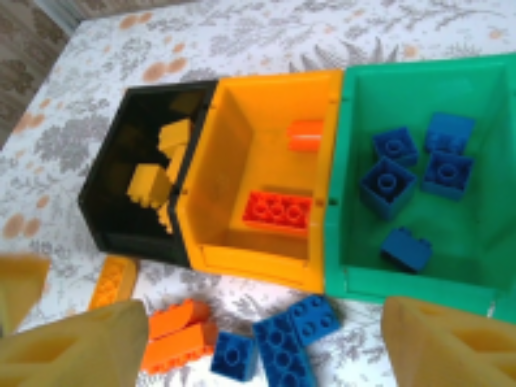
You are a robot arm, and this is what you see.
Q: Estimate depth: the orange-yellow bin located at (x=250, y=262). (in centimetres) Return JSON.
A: {"result_cm": 25.8}
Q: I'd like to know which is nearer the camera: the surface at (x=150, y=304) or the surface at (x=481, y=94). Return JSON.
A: {"result": "surface at (x=481, y=94)"}
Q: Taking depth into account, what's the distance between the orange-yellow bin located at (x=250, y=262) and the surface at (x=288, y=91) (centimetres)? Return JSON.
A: {"result_cm": 15.7}
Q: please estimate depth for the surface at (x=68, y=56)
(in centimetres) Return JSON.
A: {"result_cm": 60.6}
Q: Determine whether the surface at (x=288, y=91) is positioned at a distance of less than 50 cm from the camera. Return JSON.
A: {"result": true}
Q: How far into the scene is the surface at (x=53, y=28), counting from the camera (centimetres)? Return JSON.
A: {"result_cm": 67.3}
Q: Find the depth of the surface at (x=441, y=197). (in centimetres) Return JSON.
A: {"result_cm": 26.4}
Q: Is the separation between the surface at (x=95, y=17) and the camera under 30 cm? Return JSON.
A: {"result": false}
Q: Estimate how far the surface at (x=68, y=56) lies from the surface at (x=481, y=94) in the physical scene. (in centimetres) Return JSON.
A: {"result_cm": 68.3}
